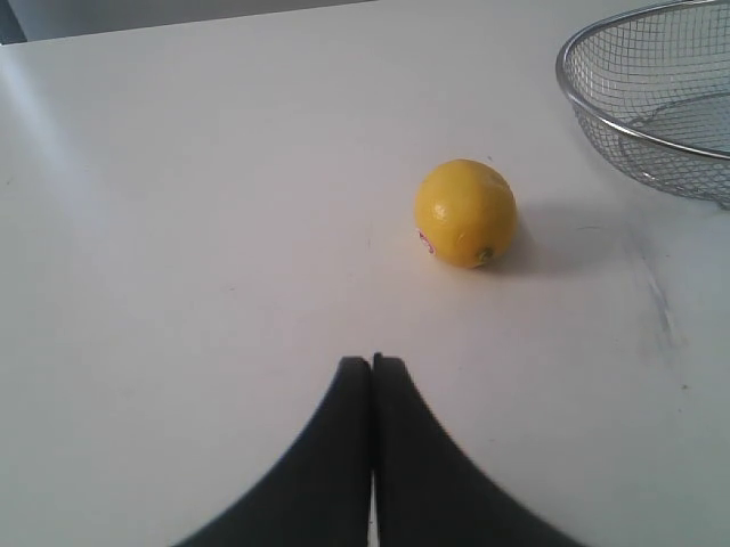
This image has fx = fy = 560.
the spot at (545, 43) vs the spot at (396, 139) farther	the spot at (545, 43)
nearer the camera, the spot at (143, 501) or the spot at (419, 454)	the spot at (419, 454)
d(the spot at (277, 55), the spot at (419, 454))	55.4 centimetres
